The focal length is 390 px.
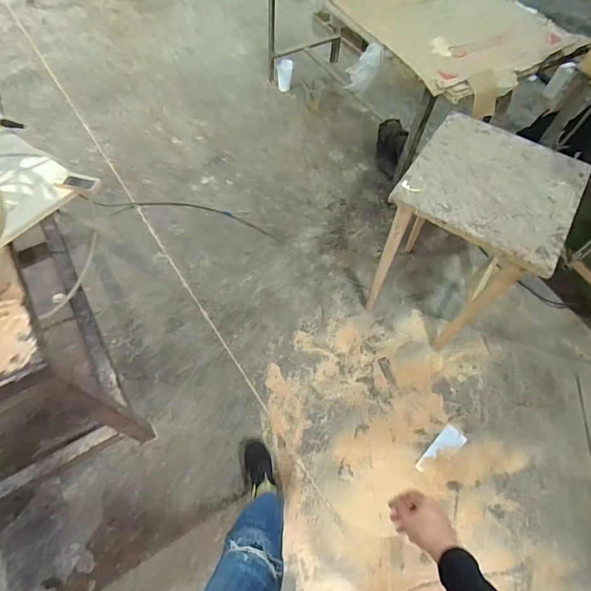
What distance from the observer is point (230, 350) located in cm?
153.4

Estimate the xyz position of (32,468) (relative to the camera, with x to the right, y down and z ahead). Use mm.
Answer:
(-747, 491, 1122)

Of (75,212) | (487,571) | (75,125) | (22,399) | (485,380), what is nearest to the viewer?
(487,571)

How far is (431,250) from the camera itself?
1.828m

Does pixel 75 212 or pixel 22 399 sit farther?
pixel 75 212

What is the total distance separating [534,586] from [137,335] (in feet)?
5.159

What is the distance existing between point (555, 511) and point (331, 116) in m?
2.142

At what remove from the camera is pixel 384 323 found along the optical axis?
1.635m

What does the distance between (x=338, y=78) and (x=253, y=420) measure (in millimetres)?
2119

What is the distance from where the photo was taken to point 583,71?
3.886 ft

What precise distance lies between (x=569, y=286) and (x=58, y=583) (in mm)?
2112

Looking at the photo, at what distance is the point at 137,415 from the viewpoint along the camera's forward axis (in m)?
1.384

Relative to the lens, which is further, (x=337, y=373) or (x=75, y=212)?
(x=75, y=212)

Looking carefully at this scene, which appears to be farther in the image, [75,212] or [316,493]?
[75,212]

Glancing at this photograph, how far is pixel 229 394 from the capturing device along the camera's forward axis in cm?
144.3

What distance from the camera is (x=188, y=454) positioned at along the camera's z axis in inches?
52.91

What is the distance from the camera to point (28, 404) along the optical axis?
1.378m

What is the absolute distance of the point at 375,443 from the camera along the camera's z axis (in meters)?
1.378

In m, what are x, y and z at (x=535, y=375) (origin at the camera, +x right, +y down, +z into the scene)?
(0.937, 0.313, 1.540)

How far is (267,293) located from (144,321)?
50.6cm

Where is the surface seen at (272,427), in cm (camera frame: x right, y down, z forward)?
(-8.2, 46.6, 139.8)

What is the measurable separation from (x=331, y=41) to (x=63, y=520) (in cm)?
274.6

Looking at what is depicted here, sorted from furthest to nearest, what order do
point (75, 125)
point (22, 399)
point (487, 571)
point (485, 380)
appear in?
point (75, 125) → point (485, 380) → point (22, 399) → point (487, 571)
